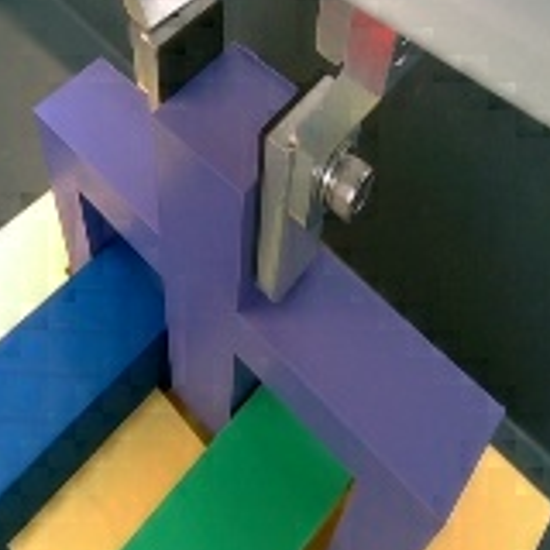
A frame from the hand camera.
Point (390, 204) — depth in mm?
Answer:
297 mm
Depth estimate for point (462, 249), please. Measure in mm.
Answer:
279 mm
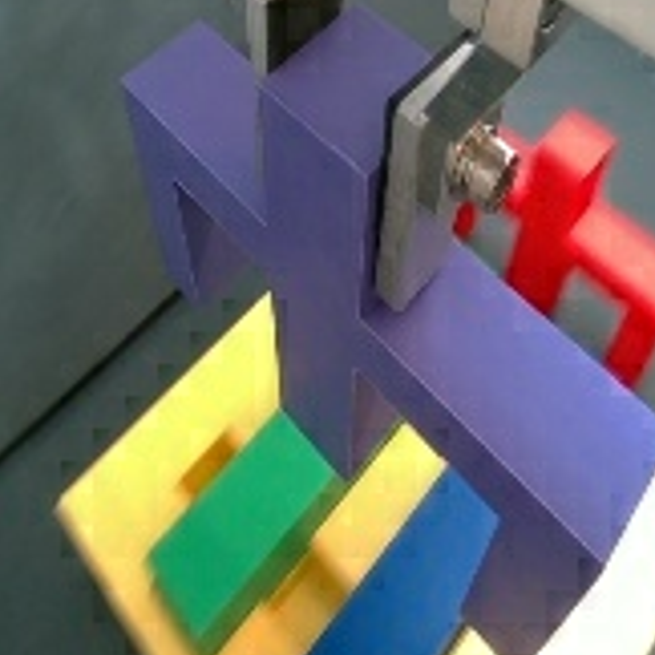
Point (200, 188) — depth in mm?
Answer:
180 mm
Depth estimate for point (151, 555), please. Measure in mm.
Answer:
263 mm
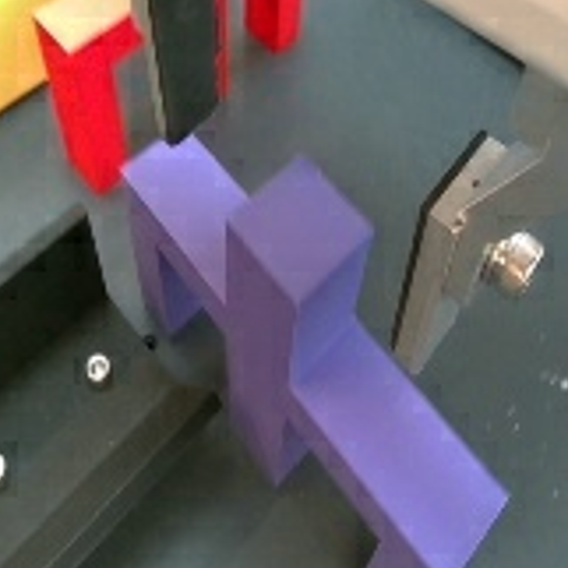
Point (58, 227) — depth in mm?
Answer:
217 mm
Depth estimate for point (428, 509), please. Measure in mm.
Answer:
157 mm
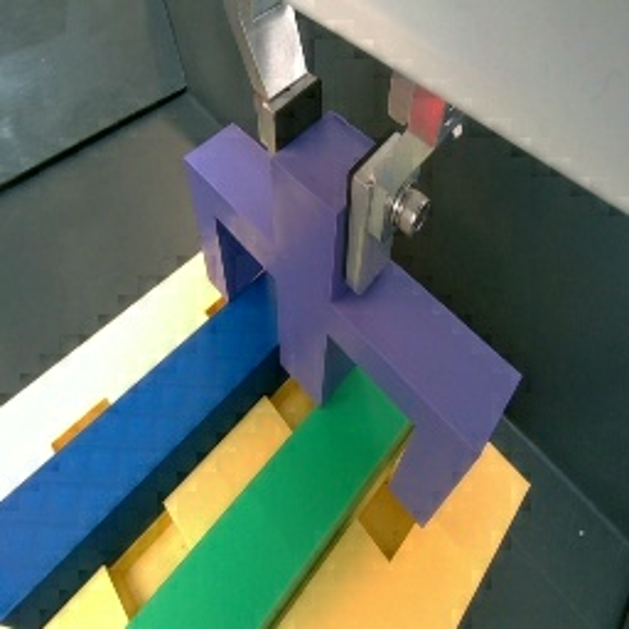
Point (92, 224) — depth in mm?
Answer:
359 mm
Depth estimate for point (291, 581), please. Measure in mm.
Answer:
162 mm
